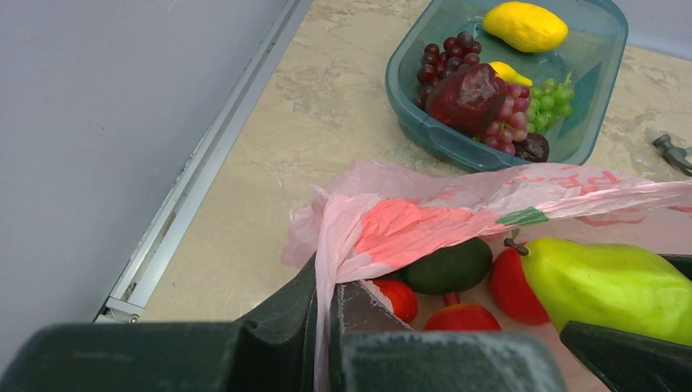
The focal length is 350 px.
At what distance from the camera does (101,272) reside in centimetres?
37.3

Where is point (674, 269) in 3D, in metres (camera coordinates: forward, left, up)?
(0.171, -0.159, -0.034)

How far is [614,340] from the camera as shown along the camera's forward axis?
15.2 centimetres

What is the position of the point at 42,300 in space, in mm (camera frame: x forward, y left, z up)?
(318, 283, -93)

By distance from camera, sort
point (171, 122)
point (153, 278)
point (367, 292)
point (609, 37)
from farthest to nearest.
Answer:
point (609, 37) > point (171, 122) > point (153, 278) > point (367, 292)

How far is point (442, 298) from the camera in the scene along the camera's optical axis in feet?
1.16

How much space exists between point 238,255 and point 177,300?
0.246ft

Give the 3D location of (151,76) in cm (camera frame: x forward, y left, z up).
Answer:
(37.4, 21.5, 13.2)

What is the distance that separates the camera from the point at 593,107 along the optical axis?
0.41m

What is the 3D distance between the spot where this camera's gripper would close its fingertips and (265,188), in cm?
29.5

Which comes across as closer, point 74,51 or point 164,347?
point 164,347

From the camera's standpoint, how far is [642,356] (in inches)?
5.68

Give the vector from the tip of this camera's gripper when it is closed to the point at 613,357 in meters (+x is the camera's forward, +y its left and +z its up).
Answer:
(0.007, -0.125, -0.047)

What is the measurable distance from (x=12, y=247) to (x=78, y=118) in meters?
0.12

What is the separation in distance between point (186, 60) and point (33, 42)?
175mm

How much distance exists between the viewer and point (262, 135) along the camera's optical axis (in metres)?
0.46

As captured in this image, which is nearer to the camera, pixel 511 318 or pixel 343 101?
pixel 511 318

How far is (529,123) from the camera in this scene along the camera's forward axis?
449 mm

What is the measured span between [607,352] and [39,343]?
199 millimetres

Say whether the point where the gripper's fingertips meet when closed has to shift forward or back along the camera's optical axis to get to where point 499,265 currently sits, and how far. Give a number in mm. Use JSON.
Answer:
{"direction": "forward", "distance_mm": 194}

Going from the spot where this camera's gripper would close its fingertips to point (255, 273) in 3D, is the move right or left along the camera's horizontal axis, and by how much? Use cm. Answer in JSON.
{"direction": "left", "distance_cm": 9.7}

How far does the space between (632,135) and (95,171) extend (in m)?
0.68

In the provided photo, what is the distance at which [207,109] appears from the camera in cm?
48.0

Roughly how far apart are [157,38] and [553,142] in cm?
48.5

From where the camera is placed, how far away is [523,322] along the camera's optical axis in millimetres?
333

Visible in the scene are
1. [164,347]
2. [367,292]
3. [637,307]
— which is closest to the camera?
[164,347]

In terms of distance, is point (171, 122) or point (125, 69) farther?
point (171, 122)
